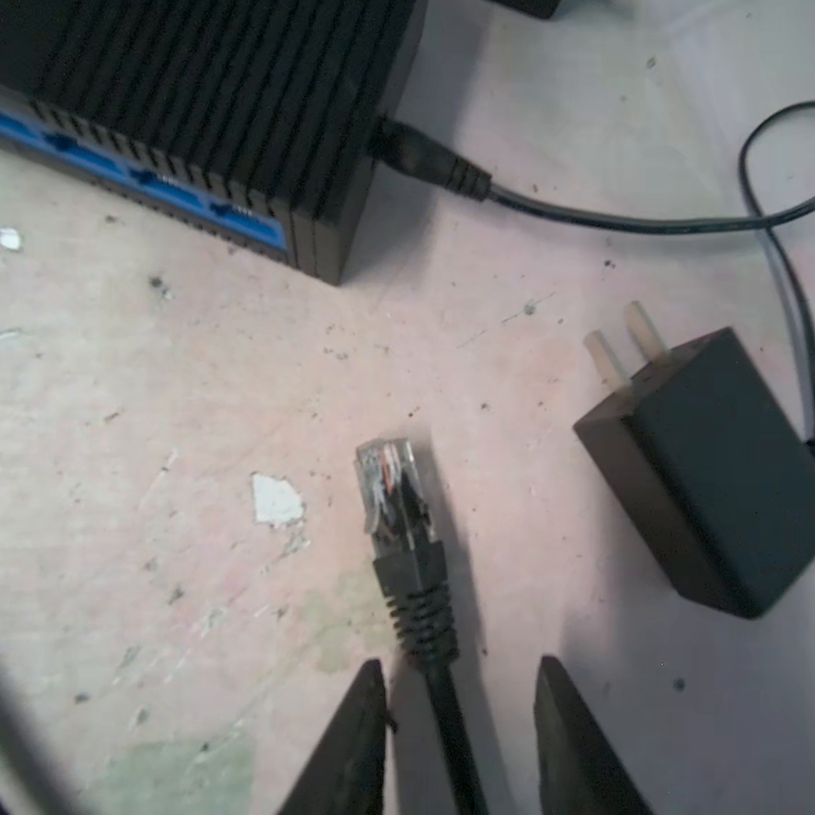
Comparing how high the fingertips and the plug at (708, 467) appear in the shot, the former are lower.
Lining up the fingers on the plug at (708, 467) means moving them 54mm right and 33mm up.
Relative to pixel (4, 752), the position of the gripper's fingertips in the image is higher.
